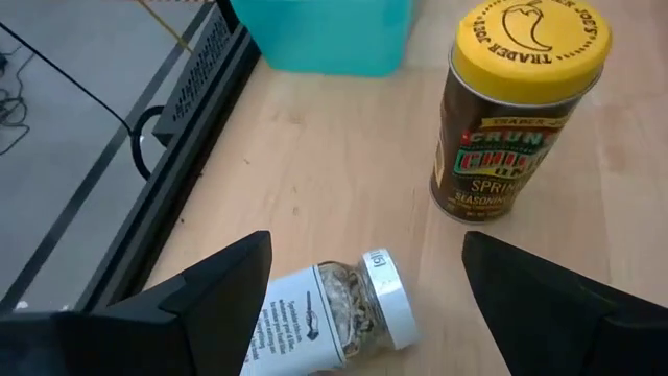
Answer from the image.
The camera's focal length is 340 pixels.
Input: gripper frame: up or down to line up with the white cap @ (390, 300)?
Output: down
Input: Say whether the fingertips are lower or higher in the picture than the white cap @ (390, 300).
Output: higher
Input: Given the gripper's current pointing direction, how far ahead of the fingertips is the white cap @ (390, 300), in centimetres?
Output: 1.8 cm
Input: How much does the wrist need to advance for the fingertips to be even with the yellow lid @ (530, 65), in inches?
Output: 0.6 in
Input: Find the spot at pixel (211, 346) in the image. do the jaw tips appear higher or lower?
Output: higher
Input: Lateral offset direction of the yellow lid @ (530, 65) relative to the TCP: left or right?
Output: right
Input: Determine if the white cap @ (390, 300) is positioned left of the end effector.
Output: no
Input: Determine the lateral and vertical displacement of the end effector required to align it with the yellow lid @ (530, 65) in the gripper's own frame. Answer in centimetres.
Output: right 5.0 cm; up 5.7 cm
